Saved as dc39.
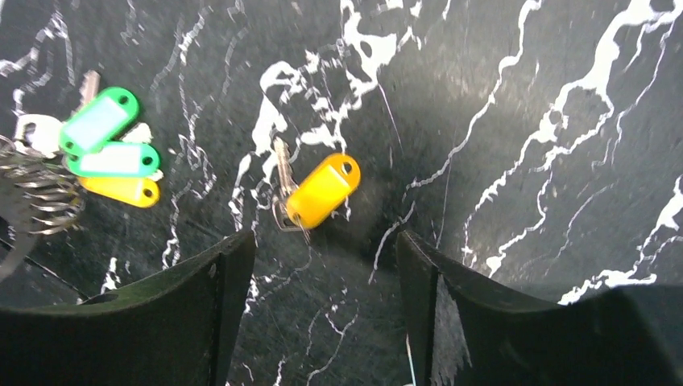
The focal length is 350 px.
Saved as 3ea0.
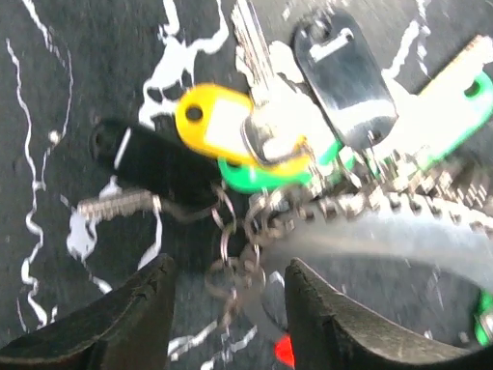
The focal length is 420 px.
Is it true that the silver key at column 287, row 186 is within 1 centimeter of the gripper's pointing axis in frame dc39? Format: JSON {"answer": false}
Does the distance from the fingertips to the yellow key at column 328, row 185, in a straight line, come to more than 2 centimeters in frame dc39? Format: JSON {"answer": true}
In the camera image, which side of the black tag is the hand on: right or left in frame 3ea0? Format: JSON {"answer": "left"}
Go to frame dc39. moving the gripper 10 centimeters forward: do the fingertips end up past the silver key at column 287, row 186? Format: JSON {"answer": true}
